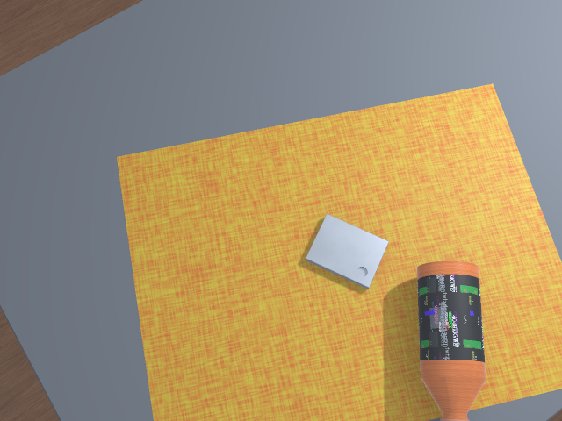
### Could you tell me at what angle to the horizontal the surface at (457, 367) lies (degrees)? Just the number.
8

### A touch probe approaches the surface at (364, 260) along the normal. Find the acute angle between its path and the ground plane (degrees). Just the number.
90

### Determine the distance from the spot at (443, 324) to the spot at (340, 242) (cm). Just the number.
16

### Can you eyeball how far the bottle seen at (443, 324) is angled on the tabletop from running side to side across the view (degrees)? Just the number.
87

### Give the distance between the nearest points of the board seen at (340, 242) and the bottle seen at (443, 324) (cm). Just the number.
4

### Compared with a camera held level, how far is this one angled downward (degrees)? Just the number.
71

